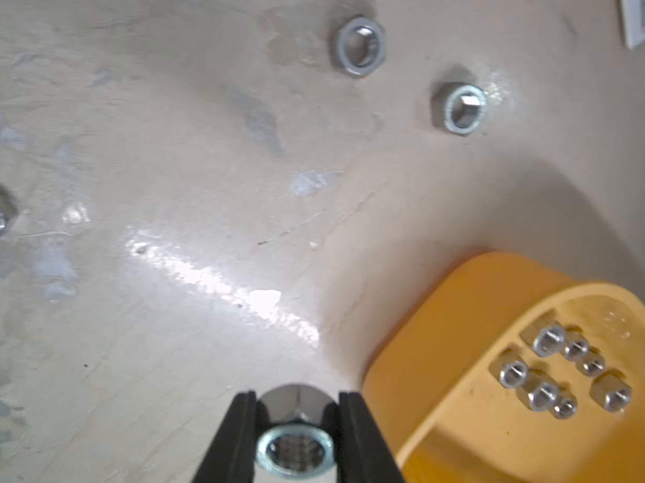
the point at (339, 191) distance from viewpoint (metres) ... 0.193
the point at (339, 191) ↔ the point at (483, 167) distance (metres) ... 0.087
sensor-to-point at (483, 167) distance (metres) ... 0.211
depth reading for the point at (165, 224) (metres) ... 0.176
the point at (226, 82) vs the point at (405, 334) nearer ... point at (226, 82)
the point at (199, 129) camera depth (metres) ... 0.165
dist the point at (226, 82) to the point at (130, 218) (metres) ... 0.078
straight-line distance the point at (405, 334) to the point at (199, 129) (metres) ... 0.159
